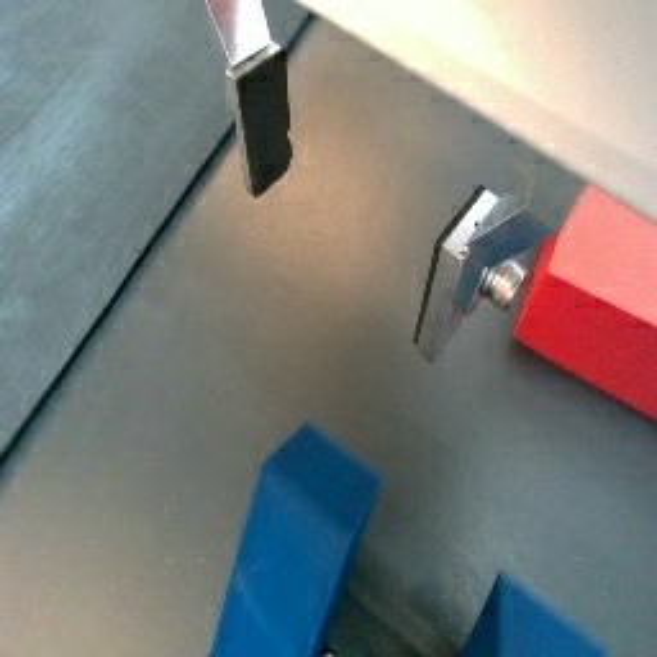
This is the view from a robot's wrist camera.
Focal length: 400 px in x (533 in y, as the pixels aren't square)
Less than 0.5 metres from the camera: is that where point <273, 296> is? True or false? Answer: True
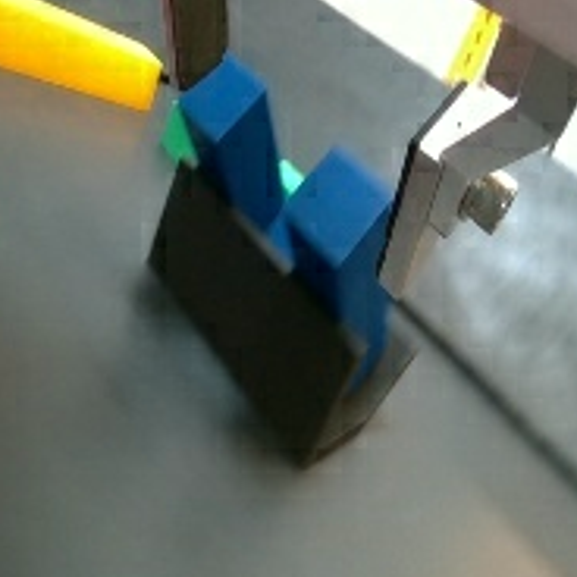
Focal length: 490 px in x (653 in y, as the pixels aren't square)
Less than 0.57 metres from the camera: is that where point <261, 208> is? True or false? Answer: True
